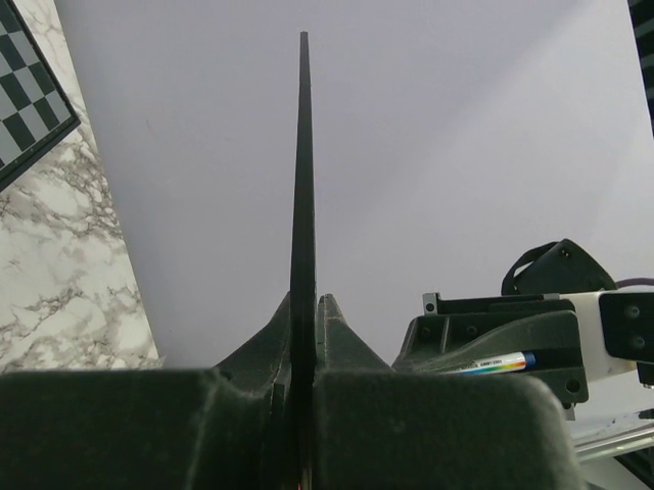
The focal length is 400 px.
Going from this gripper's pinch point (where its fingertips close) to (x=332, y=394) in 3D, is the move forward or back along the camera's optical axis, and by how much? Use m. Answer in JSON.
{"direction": "back", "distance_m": 0.116}

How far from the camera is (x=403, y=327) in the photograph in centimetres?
71.5

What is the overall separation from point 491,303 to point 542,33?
0.649m

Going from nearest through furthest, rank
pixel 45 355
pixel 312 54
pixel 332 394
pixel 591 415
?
pixel 332 394, pixel 45 355, pixel 312 54, pixel 591 415

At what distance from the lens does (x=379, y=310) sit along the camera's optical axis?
0.717 metres

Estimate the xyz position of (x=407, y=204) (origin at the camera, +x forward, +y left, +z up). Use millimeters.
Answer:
(707, -137, 80)

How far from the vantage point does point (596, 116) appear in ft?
2.314

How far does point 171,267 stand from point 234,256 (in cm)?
11.3

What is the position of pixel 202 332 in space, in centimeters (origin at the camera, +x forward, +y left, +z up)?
(71.1, 22.6, -14.7)

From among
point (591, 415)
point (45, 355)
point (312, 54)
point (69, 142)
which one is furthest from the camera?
point (591, 415)

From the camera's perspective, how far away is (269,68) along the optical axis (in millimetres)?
691

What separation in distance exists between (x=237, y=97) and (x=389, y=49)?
0.278m

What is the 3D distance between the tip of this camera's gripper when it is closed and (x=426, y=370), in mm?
96

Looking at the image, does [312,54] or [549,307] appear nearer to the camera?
[549,307]

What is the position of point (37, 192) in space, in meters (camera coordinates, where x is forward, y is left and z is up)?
(0.474, 0.350, 0.069)

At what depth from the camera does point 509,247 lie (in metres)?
0.715

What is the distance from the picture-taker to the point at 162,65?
0.685 meters

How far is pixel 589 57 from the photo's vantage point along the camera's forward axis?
700 mm

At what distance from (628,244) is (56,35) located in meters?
1.021

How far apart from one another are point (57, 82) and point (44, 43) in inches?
3.32

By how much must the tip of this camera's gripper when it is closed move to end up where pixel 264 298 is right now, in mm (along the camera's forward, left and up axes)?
(563, 110, -68)

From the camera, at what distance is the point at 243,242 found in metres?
0.705

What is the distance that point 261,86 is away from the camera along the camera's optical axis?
692 millimetres

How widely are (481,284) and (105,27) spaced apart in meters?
0.794

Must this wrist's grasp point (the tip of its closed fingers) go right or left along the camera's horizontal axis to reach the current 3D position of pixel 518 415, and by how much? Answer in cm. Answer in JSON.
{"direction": "right", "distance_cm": 2.2}

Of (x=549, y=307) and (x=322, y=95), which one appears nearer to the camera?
(x=549, y=307)
